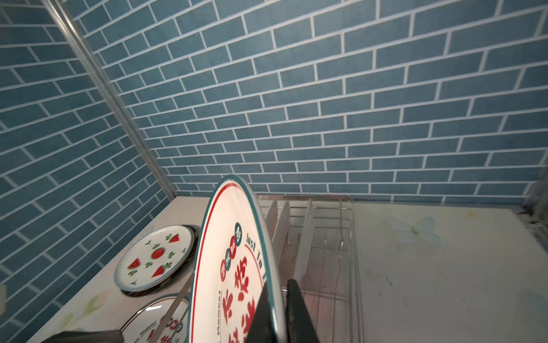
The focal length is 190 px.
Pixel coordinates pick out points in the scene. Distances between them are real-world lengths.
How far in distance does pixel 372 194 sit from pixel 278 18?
1.670ft

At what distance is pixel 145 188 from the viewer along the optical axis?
0.818 metres

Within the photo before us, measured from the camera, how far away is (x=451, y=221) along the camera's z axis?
0.477 meters

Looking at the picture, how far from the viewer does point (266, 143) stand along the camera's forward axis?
62.2cm

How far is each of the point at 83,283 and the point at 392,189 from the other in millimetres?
1017

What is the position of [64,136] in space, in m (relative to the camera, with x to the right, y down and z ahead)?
(-0.659, -0.125, 0.592)

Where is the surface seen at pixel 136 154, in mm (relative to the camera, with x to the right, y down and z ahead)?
(-581, -97, 786)

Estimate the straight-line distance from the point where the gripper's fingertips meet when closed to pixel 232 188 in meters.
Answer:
0.087

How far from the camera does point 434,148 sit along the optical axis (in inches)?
18.82

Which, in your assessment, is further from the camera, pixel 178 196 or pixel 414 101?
pixel 178 196

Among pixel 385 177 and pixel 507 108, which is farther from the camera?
pixel 385 177

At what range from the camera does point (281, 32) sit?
0.445 meters

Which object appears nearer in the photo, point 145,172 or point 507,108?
point 507,108

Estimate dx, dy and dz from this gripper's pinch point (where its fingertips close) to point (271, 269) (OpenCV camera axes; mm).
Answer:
(-2, -14, -11)

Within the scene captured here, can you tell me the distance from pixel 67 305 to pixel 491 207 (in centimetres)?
118.4

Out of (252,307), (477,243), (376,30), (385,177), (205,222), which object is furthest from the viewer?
(385,177)

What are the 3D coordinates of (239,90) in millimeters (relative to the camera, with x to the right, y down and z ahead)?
(-112, -239, 550)

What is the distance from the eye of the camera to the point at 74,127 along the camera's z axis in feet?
2.012

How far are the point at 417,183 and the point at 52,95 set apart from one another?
1.088 metres

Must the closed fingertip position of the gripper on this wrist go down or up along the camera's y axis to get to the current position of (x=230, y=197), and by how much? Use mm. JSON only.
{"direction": "up", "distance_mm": 36}

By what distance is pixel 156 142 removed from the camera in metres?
0.778

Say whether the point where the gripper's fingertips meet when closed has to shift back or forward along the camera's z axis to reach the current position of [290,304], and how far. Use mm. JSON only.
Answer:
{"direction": "back", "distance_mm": 18}

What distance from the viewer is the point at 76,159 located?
0.617 metres

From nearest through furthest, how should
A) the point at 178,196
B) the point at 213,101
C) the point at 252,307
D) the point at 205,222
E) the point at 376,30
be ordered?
1. the point at 252,307
2. the point at 205,222
3. the point at 376,30
4. the point at 213,101
5. the point at 178,196

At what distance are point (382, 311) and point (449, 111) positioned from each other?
16.70 inches

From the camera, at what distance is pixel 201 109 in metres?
0.626

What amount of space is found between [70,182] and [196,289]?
694 mm
